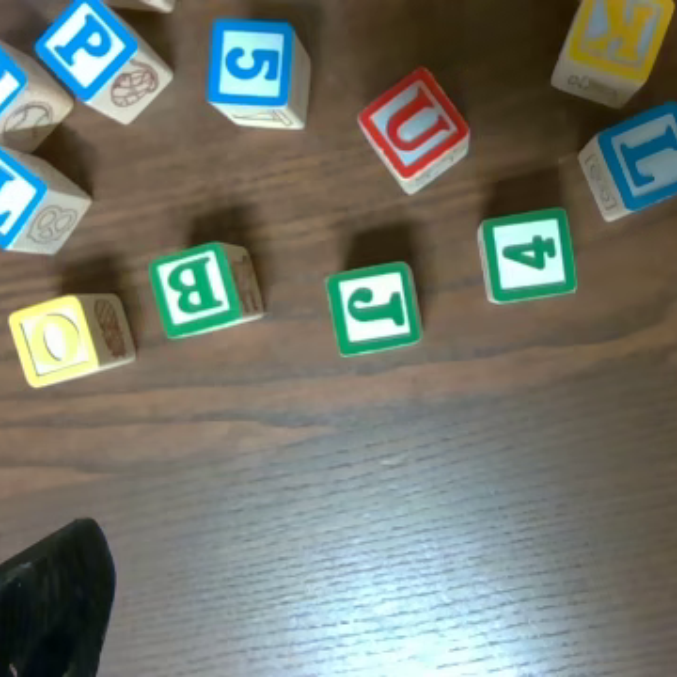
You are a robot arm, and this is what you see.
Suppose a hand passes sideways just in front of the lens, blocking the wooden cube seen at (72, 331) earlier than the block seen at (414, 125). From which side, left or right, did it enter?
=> left
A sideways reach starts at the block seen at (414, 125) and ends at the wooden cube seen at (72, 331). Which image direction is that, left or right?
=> left
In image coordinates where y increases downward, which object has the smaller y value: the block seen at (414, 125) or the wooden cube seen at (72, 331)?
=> the block
